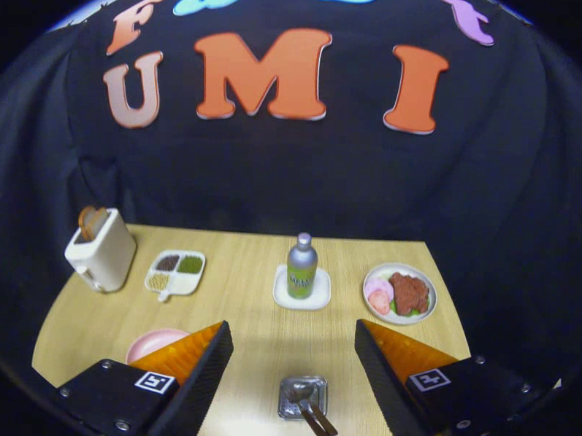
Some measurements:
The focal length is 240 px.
What's the distance to the spot at pixel 426,75 from the camera position? Round it. Reply in plain English.

Roughly 41 cm.

What's the distance to the divided dish near 176,273 from the camera position? Round it. Reply in plain English.

Roughly 56 cm.

What's the distance to the pink plate near 154,342 from the camera position? Round it. Reply in plain English.

Roughly 38 cm.

What's the distance to the bench near 244,278 from the camera position? Round it. Reply in plain English.

Roughly 58 cm.

